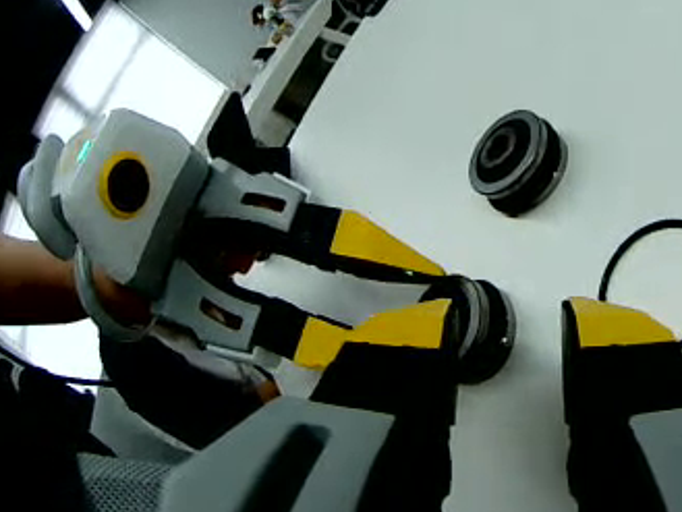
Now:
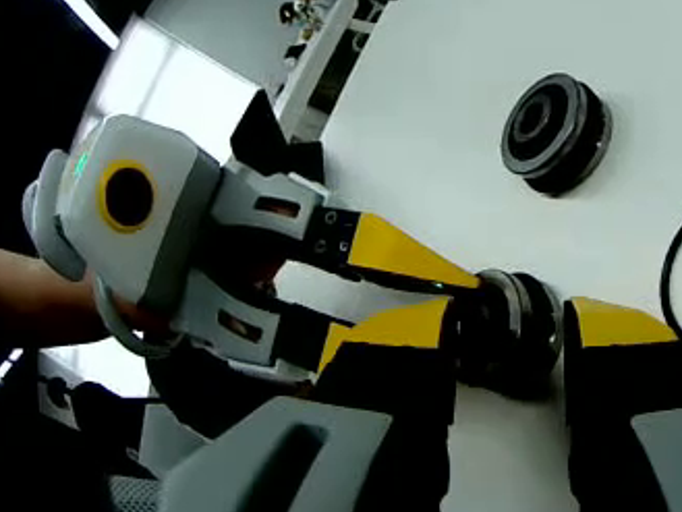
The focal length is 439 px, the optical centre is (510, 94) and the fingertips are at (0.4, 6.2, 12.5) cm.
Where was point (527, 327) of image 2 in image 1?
[486, 328]
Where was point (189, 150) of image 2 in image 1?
[183, 146]
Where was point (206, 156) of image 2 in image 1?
[196, 153]
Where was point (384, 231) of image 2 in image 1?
[363, 226]
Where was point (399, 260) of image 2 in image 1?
[378, 252]
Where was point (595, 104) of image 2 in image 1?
[554, 140]
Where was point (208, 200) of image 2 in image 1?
[196, 193]
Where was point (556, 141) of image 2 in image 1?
[518, 169]
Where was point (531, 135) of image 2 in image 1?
[497, 162]
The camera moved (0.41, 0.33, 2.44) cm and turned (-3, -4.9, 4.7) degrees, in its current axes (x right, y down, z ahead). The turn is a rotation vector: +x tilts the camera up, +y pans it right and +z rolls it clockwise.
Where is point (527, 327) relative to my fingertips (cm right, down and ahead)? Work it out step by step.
Same point in image 1: (486, 328)
Lens distortion: too large to triangulate
Estimated depth ≈ 11.7 cm
Right of the camera ≈ 0.5 cm
Down from the camera ≈ 6.9 cm
From the fingertips = (right, down, depth) - fingertips = (0.5, 6.9, 11.7) - (0.4, 6.2, 12.5) = (0.1, 0.7, -0.8) cm
Between the fingers? yes
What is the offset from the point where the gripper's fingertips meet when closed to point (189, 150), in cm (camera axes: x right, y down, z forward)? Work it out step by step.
Same point in image 1: (183, 146)
Lens distortion: large, but it mostly cancels out here
Corrected for the turn = (183, 146) rotated by (3, 4.9, -4.7) degrees = (244, 144)
Disparity in x = 244 - 189 = 55 px
Pixels from centre = 244 - 510 = -266 px
Depth = (focal length × move right - pixels from centre × move ahead) / disparity = (439 × 0.41 - (-266) × 2.44) / 55 = (179.99 - (-649.04)) / 55 = 829.03 / 55 = 15.1 cm
Right of the camera ≈ -13.8 cm
Down from the camera ≈ 2.4 cm
From the fingertips = (right, down, depth) - fingertips = (-13.8, 2.4, 15.1) - (0.4, 6.2, 12.5) = (-14.2, -3.8, 2.6) cm
Between the fingers? no
